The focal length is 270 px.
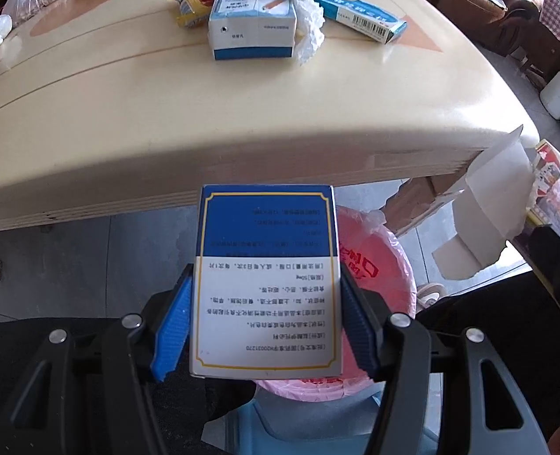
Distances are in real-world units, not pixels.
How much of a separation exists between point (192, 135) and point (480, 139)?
0.826 ft

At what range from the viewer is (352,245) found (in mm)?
406

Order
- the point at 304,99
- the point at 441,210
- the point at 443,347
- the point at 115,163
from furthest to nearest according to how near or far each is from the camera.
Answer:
the point at 441,210 → the point at 304,99 → the point at 115,163 → the point at 443,347

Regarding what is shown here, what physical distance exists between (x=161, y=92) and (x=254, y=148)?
0.087m

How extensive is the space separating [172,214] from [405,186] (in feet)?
1.719

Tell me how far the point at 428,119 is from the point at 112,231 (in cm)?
69.6

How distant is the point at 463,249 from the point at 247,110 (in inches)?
5.97

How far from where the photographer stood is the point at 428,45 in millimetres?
230

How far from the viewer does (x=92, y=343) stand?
0.222ft

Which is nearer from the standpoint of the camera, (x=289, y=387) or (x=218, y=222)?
(x=218, y=222)

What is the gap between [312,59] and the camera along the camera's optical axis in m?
0.192

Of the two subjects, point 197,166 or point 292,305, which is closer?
point 292,305

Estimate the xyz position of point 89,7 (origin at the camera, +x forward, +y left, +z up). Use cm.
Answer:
(23.4, 30.1, 33.9)

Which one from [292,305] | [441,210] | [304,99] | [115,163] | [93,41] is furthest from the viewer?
[441,210]

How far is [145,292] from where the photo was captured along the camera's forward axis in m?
0.561

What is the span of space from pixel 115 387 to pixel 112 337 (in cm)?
2.0

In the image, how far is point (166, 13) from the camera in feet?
0.705

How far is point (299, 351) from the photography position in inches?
3.82

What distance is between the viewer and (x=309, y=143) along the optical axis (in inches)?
6.77

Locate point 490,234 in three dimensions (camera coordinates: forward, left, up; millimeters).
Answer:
(89, -89, -5)

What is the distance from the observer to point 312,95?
17.7 centimetres

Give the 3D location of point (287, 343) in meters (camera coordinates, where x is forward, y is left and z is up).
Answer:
(0.098, -0.003, -0.045)

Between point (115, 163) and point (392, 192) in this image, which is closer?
point (115, 163)
